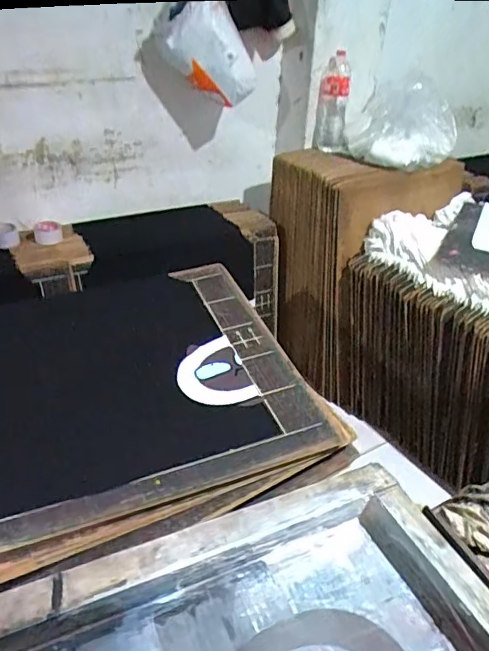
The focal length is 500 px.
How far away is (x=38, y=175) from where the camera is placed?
1472mm

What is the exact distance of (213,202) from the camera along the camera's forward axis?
191.7 cm

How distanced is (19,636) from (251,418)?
543 mm

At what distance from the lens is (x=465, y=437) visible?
4.925ft

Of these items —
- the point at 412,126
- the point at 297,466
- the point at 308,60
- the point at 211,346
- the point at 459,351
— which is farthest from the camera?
the point at 308,60

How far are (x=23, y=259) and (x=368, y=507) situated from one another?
1301mm

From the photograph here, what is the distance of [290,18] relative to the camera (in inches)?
64.32

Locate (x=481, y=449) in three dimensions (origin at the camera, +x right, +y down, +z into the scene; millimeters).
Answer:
(682, 358, 1447)

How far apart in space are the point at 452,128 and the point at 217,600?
1664 millimetres

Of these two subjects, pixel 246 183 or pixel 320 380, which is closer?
pixel 320 380

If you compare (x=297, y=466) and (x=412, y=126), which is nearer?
(x=297, y=466)

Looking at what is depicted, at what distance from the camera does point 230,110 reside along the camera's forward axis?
5.469ft

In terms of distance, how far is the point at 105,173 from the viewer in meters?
1.618

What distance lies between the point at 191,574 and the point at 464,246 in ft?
4.543

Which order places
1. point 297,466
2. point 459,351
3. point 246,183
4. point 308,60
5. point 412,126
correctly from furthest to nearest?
point 246,183
point 308,60
point 412,126
point 459,351
point 297,466

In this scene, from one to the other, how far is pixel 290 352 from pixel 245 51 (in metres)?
1.121

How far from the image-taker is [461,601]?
478 mm

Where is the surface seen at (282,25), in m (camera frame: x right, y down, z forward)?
(0.121, -0.972, 1.627)

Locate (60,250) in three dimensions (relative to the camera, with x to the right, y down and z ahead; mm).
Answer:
(-558, -227, 1530)

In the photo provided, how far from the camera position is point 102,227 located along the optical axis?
172.1 centimetres

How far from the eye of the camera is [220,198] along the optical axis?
2.041 m

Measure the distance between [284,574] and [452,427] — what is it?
1182 millimetres

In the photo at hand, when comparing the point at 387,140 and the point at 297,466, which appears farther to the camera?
the point at 387,140
